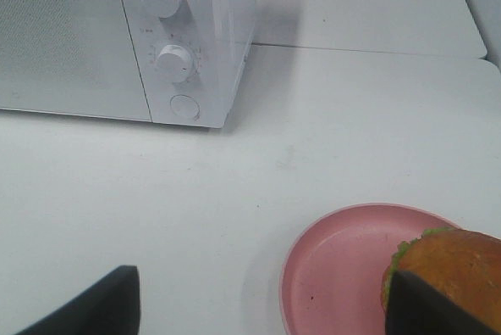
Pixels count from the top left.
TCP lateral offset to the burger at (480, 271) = Right: 14.9 centimetres.
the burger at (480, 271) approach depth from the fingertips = 14.9 centimetres.
